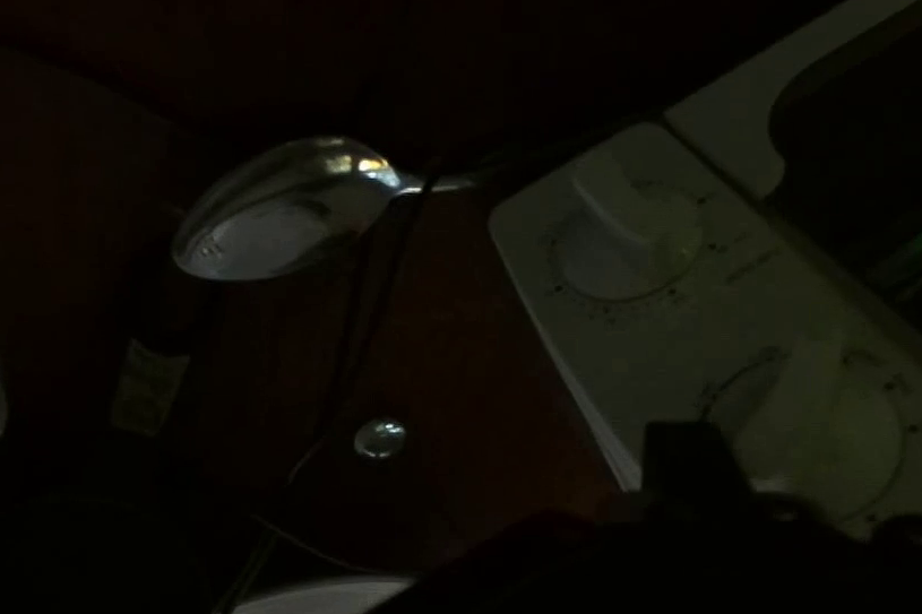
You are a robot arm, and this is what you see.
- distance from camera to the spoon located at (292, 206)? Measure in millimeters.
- 220 millimeters
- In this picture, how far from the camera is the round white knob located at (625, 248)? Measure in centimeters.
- 21.2 centimeters
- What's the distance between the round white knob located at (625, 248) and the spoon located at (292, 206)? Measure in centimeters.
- 8.9 centimeters
